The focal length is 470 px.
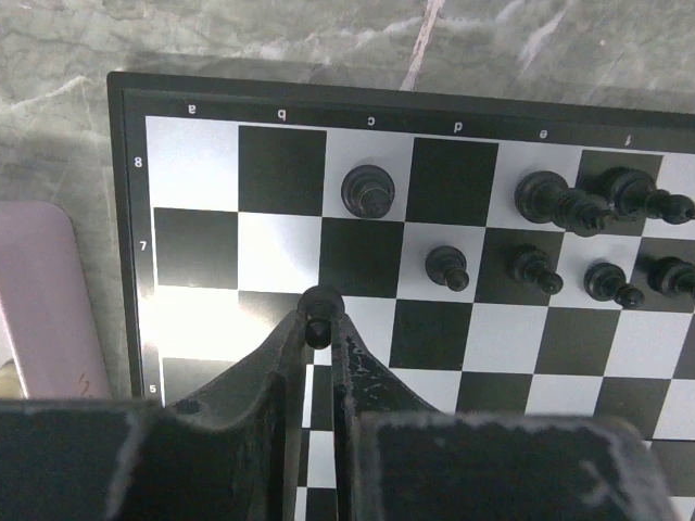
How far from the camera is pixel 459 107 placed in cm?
16.9

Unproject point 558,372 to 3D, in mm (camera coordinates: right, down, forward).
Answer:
(92, 49, 204)

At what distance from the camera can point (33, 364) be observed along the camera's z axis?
0.530 ft

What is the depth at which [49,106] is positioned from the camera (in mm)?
178

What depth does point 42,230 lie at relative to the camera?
0.571 feet

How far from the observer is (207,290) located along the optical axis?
186 mm

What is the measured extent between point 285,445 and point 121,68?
15.8 cm

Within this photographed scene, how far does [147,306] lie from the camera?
187mm

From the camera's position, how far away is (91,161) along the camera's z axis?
18.5 cm

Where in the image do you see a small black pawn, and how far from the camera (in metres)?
(318, 304), 0.156 metres

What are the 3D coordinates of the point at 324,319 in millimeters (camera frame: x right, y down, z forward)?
(-8, 19, 151)

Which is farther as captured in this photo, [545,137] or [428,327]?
[428,327]

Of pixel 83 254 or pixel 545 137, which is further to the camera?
pixel 83 254

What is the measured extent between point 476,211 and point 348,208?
0.050 m

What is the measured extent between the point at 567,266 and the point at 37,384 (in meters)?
0.204

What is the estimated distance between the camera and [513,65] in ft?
0.592

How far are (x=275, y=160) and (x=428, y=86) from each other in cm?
6.6
